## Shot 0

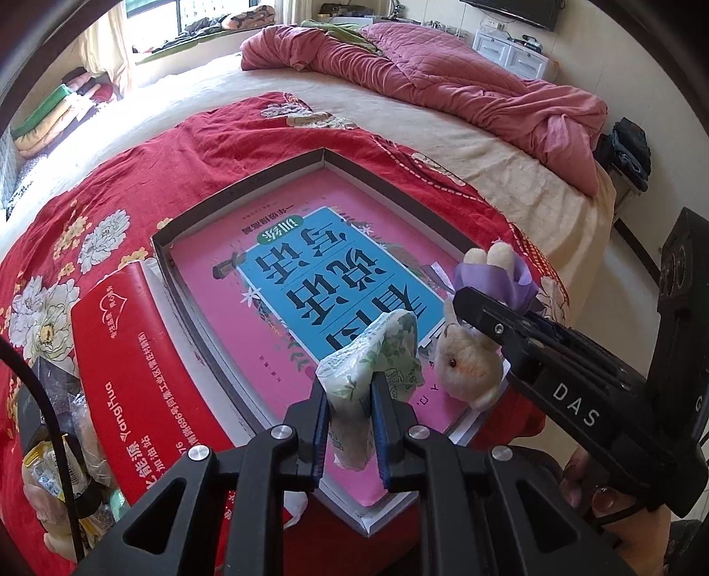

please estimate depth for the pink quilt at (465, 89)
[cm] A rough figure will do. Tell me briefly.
Depth: 42 cm.
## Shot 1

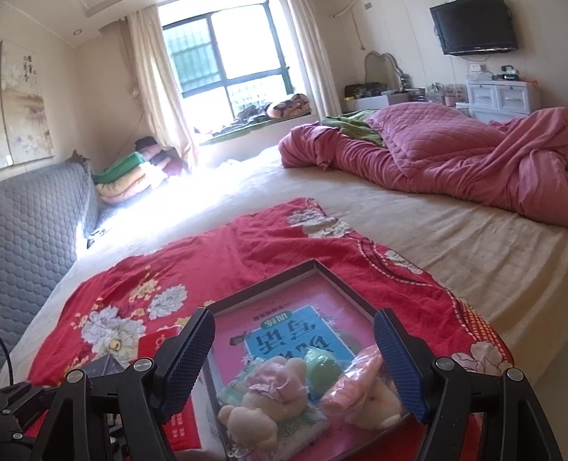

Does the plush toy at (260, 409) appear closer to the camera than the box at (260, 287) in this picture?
Yes.
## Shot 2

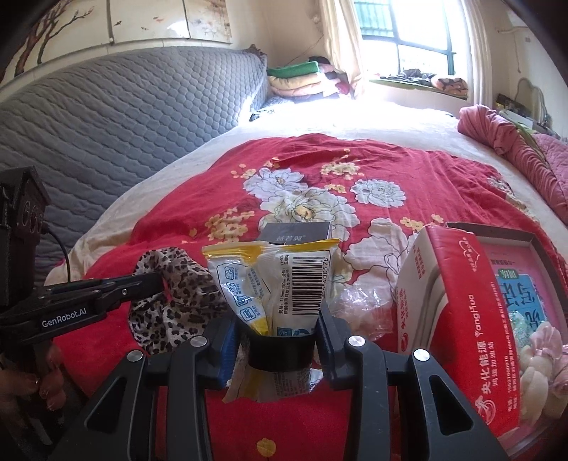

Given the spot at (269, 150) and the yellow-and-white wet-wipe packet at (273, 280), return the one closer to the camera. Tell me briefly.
Looks like the yellow-and-white wet-wipe packet at (273, 280).
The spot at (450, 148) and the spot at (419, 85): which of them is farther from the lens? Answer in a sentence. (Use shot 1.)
That's the spot at (419, 85).
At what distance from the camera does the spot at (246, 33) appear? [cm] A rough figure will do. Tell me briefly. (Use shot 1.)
Estimated at 303 cm.
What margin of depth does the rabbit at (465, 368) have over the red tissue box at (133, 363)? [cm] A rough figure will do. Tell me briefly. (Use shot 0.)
5 cm behind.
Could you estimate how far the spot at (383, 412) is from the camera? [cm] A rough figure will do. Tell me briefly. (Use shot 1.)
18 cm or so.
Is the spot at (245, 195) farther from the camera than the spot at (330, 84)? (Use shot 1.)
No.
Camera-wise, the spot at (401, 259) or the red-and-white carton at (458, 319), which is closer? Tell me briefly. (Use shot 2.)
Closer: the red-and-white carton at (458, 319)
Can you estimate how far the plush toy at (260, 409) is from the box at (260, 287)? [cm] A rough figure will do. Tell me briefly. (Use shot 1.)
Straight line: 25 cm.
